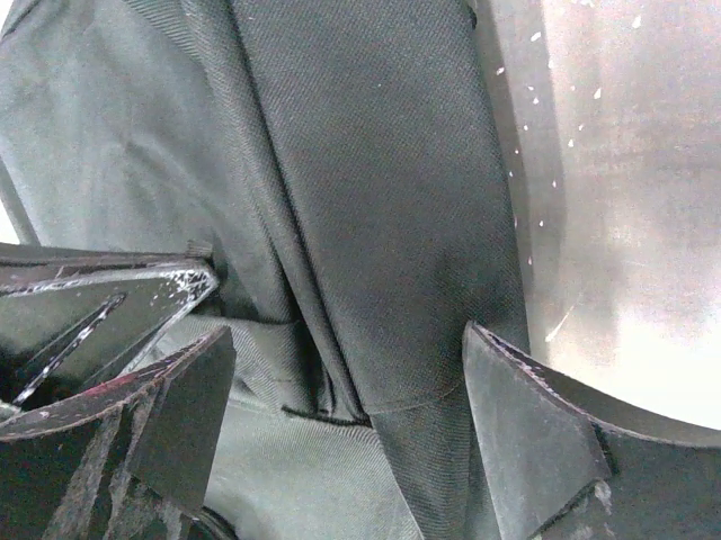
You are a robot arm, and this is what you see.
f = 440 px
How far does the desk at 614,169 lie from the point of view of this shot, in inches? 5.7
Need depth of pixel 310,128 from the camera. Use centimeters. 13.4
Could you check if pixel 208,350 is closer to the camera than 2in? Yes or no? No
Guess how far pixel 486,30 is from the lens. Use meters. 0.163
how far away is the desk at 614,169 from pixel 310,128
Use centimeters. 10.0
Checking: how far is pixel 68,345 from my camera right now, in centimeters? 15.8
